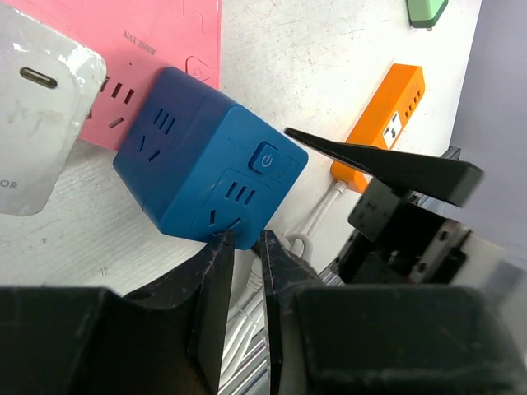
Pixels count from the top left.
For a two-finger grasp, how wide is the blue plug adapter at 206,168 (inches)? 3.1 in wide.
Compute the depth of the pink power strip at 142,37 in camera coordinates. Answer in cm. Close to 14.2 cm.
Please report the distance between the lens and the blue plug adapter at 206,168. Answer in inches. Roughly 4.9 in.
